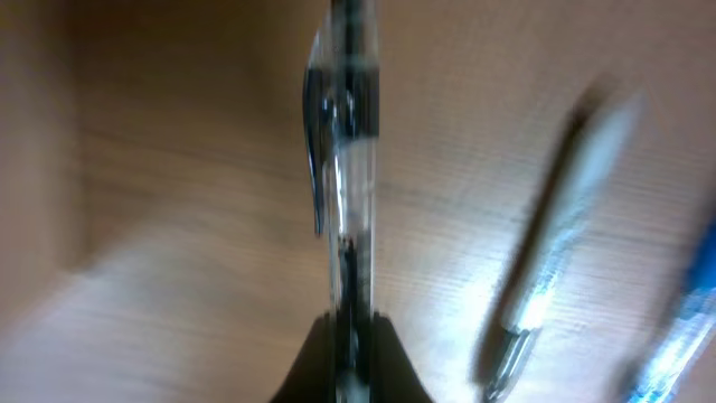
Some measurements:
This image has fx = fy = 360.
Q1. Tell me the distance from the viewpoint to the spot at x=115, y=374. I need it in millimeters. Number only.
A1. 196

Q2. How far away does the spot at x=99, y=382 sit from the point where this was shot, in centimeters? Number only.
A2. 19.9

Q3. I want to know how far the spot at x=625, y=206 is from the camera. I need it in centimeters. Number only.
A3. 14.4

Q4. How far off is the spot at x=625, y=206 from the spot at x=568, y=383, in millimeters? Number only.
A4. 95

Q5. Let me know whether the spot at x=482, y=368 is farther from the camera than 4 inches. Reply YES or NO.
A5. YES

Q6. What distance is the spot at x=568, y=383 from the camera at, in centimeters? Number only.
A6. 17.9

